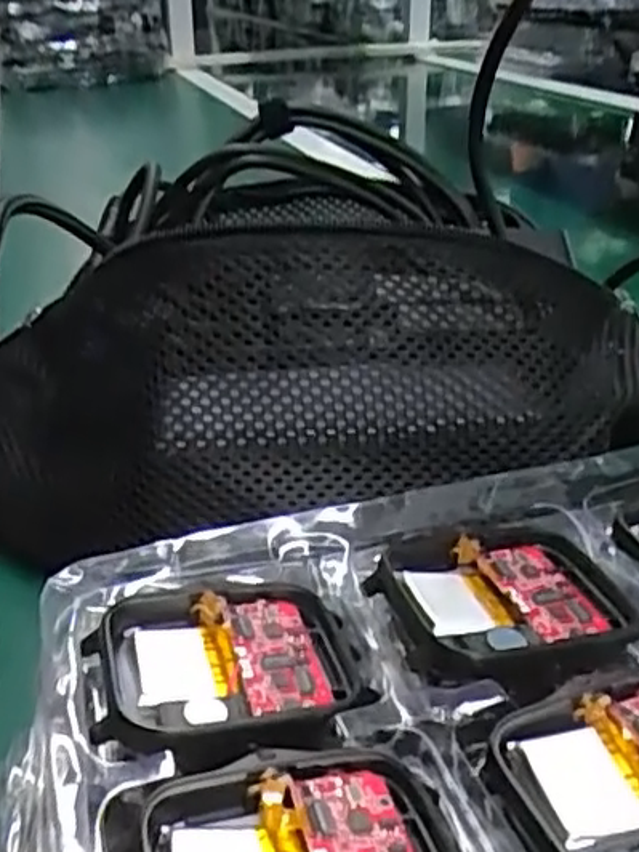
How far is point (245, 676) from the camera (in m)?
0.167
